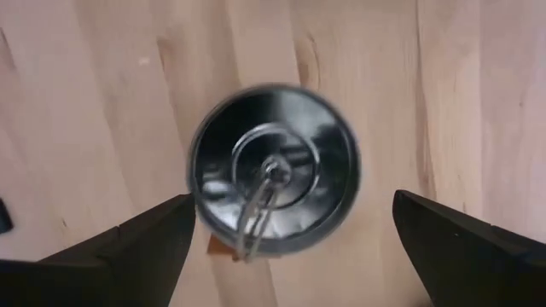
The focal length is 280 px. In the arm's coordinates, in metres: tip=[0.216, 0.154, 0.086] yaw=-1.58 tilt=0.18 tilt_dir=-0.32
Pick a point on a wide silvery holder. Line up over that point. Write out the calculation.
Wide silvery holder: pixel (274, 171)
Spot straight below the gripper: (291, 188)
Offset right in the image ≈ -0.007 m
Offset up in the image ≈ 0.008 m
Image right, in the arm's axes = (cos(yaw), sin(yaw)) = (cos(-1.58), sin(-1.58)) = (-0.009, -1.000)
Image up, in the arm's axes = (-sin(yaw), cos(yaw)) = (1.000, -0.009)
Move = offset right × image right + offset up × image up = -0.007 × (-0.009, -1.000) + 0.008 × (1.000, -0.009) = (0.008, 0.007) m
New position = tip + move = (0.216, 0.154) + (0.008, 0.007) = (0.224, 0.161) m
Distance to move = √(0.008² + 0.007²) = 0.011 m
Lined up to begin with (within 0.02 m)? 0.011 < 0.02, so yes
